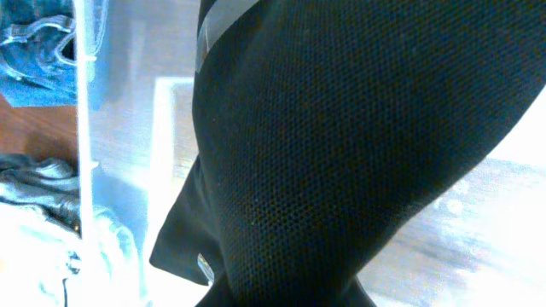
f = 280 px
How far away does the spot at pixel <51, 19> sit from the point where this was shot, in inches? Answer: Depth: 8.9 inches.
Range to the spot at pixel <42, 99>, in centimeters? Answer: About 30.5 centimeters.
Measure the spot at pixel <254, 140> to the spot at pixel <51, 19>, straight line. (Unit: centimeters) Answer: It comes to 25.9 centimeters.
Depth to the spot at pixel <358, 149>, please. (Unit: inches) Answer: The spot at pixel <358, 149> sits about 2.4 inches away.
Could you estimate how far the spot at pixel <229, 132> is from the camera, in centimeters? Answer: Estimated at 7.3 centimeters.
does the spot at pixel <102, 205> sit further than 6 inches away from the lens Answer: Yes.
